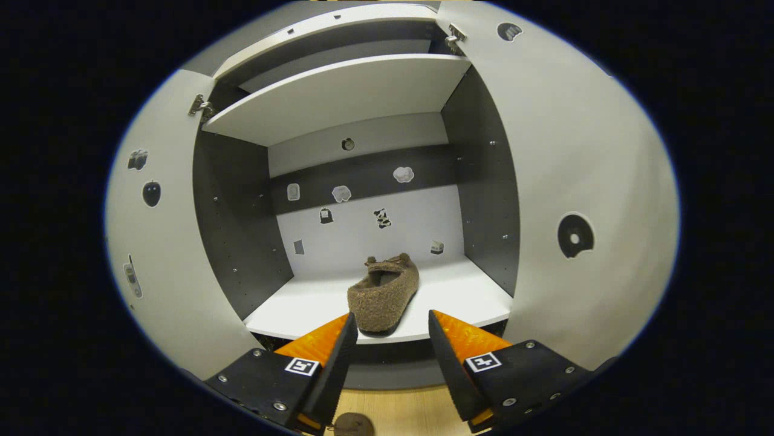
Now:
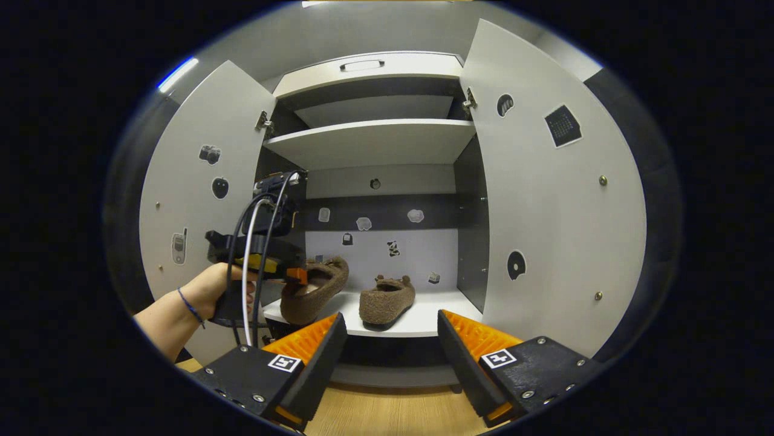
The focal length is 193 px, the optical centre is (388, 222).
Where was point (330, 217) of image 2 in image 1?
[301, 193]
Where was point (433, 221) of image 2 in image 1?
[426, 179]
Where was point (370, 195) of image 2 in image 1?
[343, 159]
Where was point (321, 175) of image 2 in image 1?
[284, 147]
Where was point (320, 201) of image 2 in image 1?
[287, 178]
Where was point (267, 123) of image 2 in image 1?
[204, 105]
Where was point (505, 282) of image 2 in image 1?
[554, 261]
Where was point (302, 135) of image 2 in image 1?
[245, 102]
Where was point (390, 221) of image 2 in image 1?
[373, 185]
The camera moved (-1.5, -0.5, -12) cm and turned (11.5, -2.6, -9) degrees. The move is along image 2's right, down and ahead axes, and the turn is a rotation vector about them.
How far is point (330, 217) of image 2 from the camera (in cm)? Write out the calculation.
Same point in image 1: (301, 193)
Lens distortion: too large to triangulate
Depth ≈ 62.7 cm
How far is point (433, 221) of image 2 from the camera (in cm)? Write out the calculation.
Same point in image 1: (426, 179)
Lens distortion: too large to triangulate
Depth ≈ 60.2 cm
